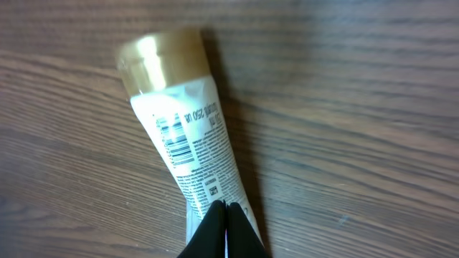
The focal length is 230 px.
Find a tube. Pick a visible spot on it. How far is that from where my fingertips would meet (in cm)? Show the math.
Where the fingertips would meet: at (226, 213), depth ≈ 9.5 cm
Tube: at (163, 65), depth ≈ 11.0 cm
Forward = object depth − fingertip depth = 11.0 − 9.5 = 1.5 cm
Right of the fingertips ≈ -3.0 cm
Down from the fingertips ≈ -6.4 cm
Distance = √(forward² + right² + down²) = √(1.5² + (-3.0)² + (-6.4)²) = 7.2 cm
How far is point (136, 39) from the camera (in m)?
0.154
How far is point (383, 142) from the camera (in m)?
0.140
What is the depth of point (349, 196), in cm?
15.7
